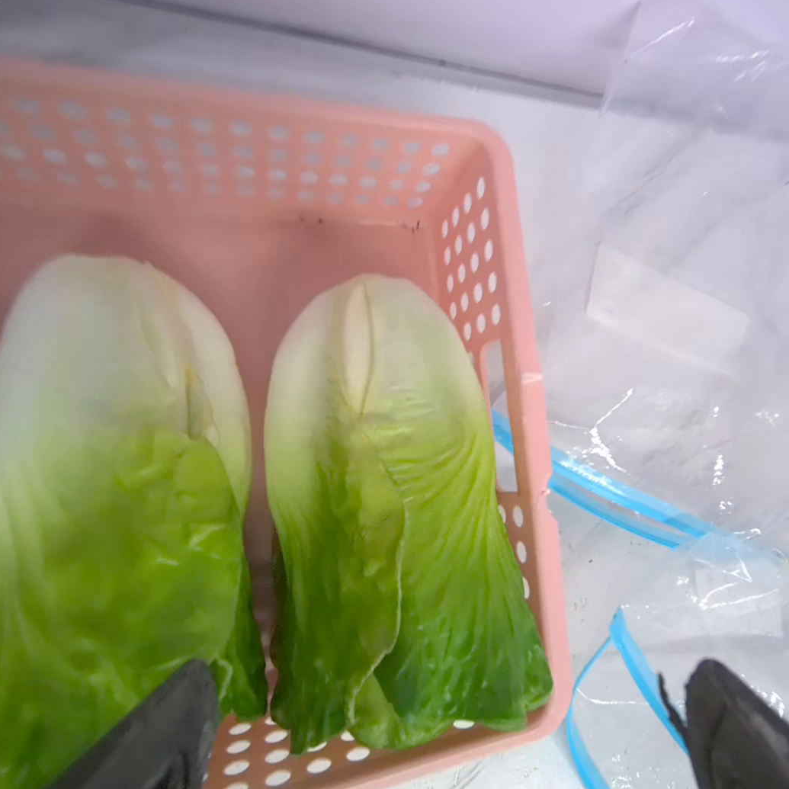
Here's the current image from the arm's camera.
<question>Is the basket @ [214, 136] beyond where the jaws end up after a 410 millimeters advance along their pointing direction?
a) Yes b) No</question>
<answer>b) No</answer>
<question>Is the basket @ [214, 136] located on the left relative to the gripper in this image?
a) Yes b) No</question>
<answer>a) Yes</answer>
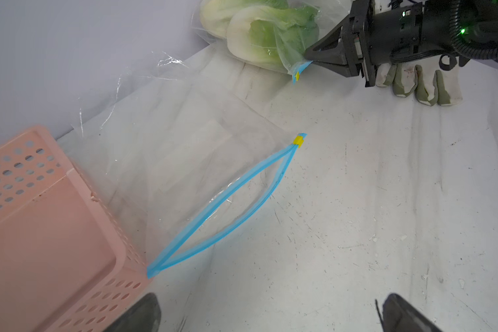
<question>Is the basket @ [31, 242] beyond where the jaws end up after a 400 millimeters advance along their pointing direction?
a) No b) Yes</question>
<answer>a) No</answer>
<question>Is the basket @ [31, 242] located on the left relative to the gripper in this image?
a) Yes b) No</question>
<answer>a) Yes</answer>
